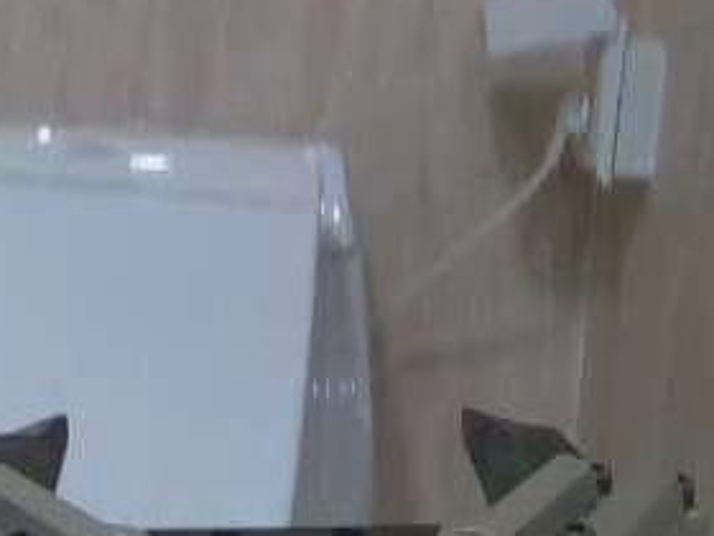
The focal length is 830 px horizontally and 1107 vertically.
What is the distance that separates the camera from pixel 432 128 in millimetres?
908

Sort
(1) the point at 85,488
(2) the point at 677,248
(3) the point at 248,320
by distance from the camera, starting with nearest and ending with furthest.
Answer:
(1) the point at 85,488 < (3) the point at 248,320 < (2) the point at 677,248

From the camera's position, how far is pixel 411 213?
0.919 m

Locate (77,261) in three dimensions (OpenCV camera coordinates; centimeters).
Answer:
(-18.9, -0.3, 54.3)

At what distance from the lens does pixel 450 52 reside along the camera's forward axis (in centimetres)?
89.6

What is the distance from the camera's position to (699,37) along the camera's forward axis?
2.309ft

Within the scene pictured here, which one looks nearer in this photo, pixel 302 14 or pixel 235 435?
pixel 235 435

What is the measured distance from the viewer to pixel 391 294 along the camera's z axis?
3.054 feet

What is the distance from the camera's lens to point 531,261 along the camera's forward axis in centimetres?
92.4

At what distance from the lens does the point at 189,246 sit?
559 mm

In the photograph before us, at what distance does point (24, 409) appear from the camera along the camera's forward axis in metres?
0.447

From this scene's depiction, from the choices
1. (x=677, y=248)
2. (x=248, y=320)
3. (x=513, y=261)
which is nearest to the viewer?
(x=248, y=320)

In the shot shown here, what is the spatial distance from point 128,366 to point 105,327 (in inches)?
1.33

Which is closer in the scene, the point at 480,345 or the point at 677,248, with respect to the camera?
the point at 677,248

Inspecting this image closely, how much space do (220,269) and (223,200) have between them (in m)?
0.057

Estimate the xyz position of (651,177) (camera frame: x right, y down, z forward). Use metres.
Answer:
(0.261, -0.064, 0.790)

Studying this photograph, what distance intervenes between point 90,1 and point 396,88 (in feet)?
1.127

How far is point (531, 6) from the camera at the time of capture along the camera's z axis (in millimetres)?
770

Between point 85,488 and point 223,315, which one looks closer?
point 85,488

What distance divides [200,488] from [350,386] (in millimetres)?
306

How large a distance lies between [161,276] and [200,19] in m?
0.405

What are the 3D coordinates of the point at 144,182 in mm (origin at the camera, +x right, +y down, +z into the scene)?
(-158, -48, 599)

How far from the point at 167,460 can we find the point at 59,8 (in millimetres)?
577
